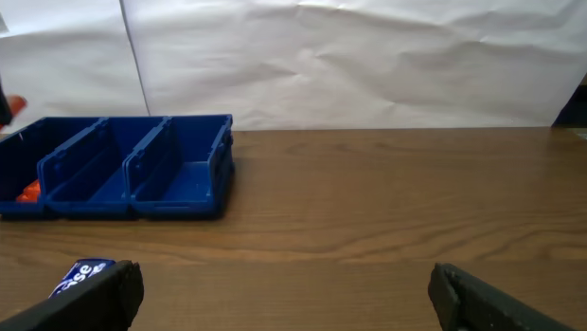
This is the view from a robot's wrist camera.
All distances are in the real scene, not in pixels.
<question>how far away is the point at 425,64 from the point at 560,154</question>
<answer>Roughly 26.7 cm.</answer>
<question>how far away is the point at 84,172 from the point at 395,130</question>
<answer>Roughly 52.3 cm.</answer>
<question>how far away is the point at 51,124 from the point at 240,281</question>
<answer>Roughly 40.0 cm.</answer>
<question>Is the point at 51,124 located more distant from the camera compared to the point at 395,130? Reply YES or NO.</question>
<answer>NO.</answer>
